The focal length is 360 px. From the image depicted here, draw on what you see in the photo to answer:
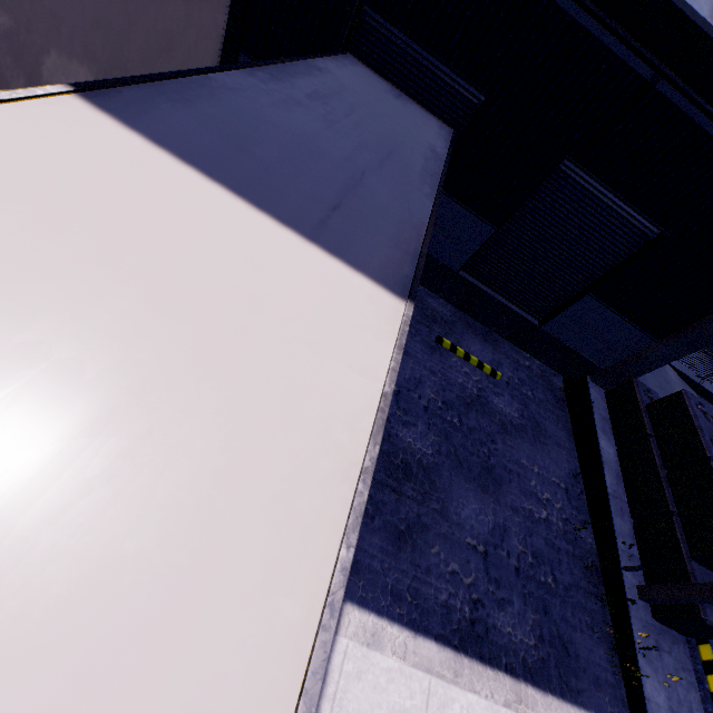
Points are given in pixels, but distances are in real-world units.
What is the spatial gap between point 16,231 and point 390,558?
240 inches

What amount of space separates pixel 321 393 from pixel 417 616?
5.42 m

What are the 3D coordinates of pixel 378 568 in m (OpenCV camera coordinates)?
(0.34, 3.36, 5.64)

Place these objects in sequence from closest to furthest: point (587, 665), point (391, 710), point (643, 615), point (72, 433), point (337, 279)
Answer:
1. point (72, 433)
2. point (337, 279)
3. point (391, 710)
4. point (587, 665)
5. point (643, 615)

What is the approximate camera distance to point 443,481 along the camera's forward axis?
23.7 ft

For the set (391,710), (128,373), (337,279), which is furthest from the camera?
(391,710)

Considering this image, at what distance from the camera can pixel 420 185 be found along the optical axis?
448 centimetres

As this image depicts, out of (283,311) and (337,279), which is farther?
(337,279)

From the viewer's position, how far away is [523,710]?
5438 mm

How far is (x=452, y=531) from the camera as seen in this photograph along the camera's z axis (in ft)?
21.8

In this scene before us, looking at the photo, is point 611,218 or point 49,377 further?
point 611,218

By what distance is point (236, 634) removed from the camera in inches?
44.0

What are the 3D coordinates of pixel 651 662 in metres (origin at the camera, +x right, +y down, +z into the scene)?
(5.45, 5.66, 6.59)

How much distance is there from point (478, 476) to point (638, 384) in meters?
6.16

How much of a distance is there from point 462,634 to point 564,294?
832 centimetres

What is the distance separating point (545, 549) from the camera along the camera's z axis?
744cm

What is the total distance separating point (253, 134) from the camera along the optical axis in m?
3.16

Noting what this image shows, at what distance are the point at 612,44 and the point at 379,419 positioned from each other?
27.0 ft

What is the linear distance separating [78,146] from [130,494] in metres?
2.05

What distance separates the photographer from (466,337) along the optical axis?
10734 mm

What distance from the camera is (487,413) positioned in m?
9.11

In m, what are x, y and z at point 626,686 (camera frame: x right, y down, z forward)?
(4.88, 5.96, 6.44)

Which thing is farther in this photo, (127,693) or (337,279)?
(337,279)
